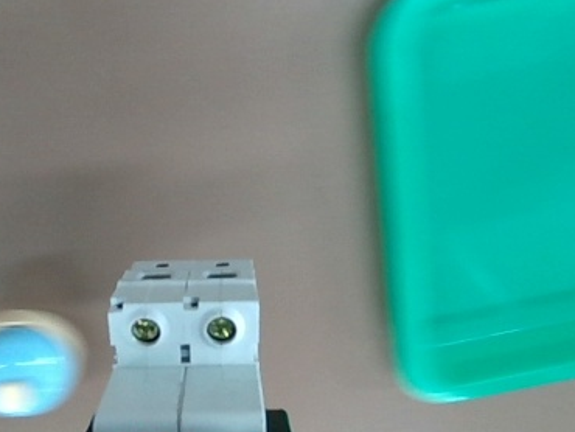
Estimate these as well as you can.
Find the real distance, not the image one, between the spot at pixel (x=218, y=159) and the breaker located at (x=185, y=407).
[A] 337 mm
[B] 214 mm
[B]
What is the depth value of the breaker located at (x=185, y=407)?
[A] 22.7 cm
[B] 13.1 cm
[B]
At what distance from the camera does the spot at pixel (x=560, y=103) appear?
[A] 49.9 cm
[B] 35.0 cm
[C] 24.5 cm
[B]
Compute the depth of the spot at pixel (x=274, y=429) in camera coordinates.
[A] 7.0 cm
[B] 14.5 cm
[B]
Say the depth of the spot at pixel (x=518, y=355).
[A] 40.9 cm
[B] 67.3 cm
[A]
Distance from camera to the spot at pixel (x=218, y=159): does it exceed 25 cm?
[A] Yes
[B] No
[A]
